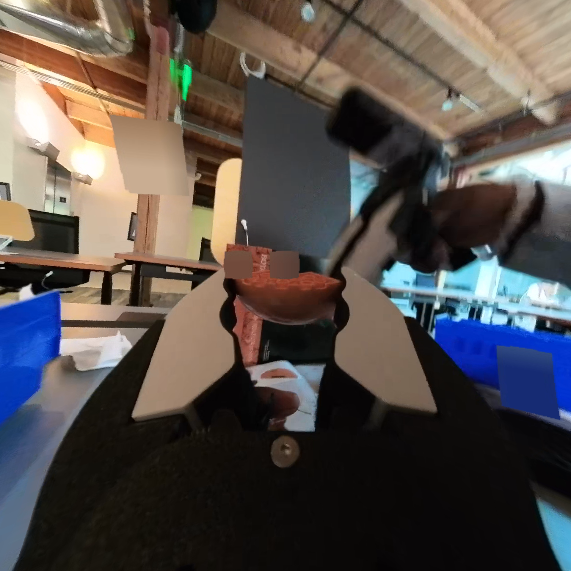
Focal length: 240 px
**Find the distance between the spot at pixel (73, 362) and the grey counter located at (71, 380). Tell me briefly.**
It comes to 5cm.

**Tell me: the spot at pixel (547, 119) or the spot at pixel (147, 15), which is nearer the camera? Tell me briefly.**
The spot at pixel (147, 15) is closer to the camera.

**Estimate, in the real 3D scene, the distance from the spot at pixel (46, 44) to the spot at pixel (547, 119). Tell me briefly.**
Roughly 641cm.

